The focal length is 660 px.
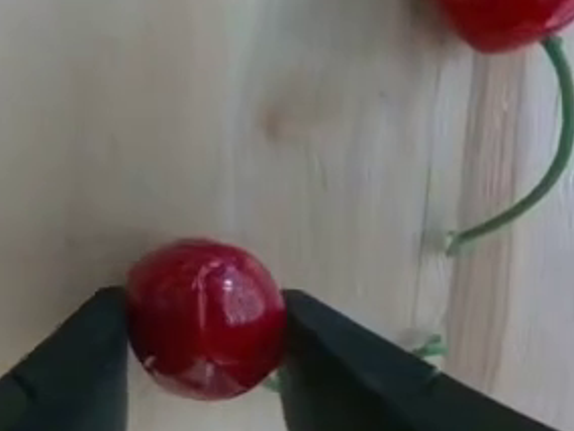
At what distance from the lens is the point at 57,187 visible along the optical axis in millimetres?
103

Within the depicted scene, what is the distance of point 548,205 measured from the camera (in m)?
0.130

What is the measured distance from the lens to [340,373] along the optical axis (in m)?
0.082

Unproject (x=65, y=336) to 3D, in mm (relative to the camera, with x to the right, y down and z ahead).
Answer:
(-28, 16, 81)

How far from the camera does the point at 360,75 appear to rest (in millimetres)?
116

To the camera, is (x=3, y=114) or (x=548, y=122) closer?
(x=3, y=114)

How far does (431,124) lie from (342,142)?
0.016 m

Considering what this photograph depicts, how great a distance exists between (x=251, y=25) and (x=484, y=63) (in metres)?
0.042

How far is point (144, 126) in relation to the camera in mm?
106

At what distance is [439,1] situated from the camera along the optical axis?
0.110 meters

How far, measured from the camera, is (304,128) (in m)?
0.114

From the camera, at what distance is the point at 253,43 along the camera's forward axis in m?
0.110

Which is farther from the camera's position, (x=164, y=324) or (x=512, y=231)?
(x=512, y=231)

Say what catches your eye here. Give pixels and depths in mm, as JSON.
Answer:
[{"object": "small red cherry", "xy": [205, 318], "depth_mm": 92}]

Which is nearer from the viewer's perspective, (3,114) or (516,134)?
(3,114)

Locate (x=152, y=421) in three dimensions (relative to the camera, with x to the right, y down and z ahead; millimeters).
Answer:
(-23, 36, 112)

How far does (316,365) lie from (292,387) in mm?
12
